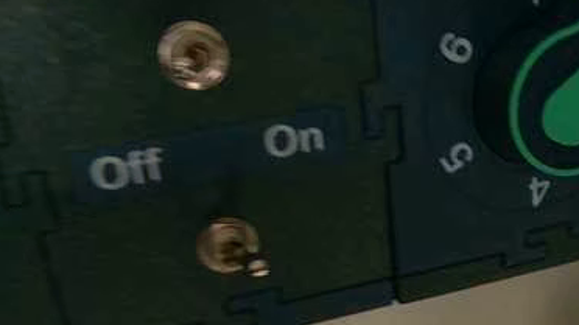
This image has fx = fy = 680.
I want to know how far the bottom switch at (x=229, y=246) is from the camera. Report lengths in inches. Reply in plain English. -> The bottom switch at (x=229, y=246) is at a depth of 8 inches.
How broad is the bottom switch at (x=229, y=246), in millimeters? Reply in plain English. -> The span of the bottom switch at (x=229, y=246) from edge to edge is 19 millimeters.
